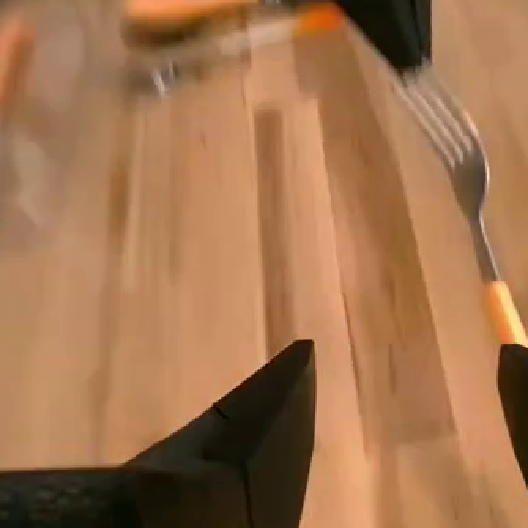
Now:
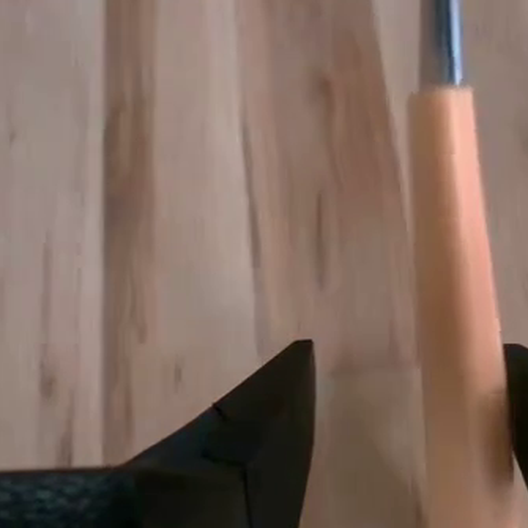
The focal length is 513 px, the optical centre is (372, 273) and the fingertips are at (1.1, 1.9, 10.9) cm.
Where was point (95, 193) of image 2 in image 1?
[261, 342]
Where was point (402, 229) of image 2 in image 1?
[439, 368]
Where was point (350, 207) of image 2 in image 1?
[408, 351]
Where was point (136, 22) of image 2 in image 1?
[279, 247]
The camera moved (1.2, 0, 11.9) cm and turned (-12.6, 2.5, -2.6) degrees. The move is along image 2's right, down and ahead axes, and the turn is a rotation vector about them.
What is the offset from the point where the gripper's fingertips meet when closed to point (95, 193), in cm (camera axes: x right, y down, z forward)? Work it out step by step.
In image 1: (261, 342)
Lens distortion: small
Without the rotation = (261, 342) rotated by (12.6, -2.5, 2.6) degrees = (237, 223)
Disparity in x = 237 - 95 = 142 px
Pixels from centre = 237 - 372 = -135 px
Depth = (focal length · move right - pixels from centre · move ahead) / disparity = (513 · 1.2 - (-135) · 11.9) / 142 = (615.6 - (-1606.5)) / 142 = 2222.1 / 142 = 15.6 cm
Right of the camera = (x - centre x) · depth / focal length = (95 - 372) · 15.6 / 513 = -8.4 cm
Down from the camera = (y - centre y) · depth / focal length = (193 - 273) · 15.6 / 513 = -2.4 cm
Offset = (right, down, depth) - fingertips = (-8.4, -2.4, 15.6) - (1.1, 1.9, 10.9) = (-9.5, -4.3, 4.7) cm
Between the fingers? no
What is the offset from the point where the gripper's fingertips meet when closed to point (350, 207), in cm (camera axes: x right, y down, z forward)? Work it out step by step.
In image 1: (408, 351)
Lens distortion: small
Without the rotation = (408, 351) rotated by (12.6, -2.5, 2.6) degrees = (384, 239)
Disparity in x = 384 - 350 = 34 px
Pixels from centre = 384 - 372 = 12 px
Depth = (focal length · move right - pixels from centre · move ahead) / disparity = (513 · 1.2 - 12 · 11.9) / 34 = (615.6 - 142.8) / 34 = 472.8 / 34 = 13.9 cm
Right of the camera = (x - centre x) · depth / focal length = (350 - 372) · 13.9 / 513 = -0.6 cm
Down from the camera = (y - centre y) · depth / focal length = (207 - 273) · 13.9 / 513 = -1.8 cm
Offset = (right, down, depth) - fingertips = (-0.6, -1.8, 13.9) - (1.1, 1.9, 10.9) = (-1.7, -3.7, 3.0) cm
Between the fingers? no
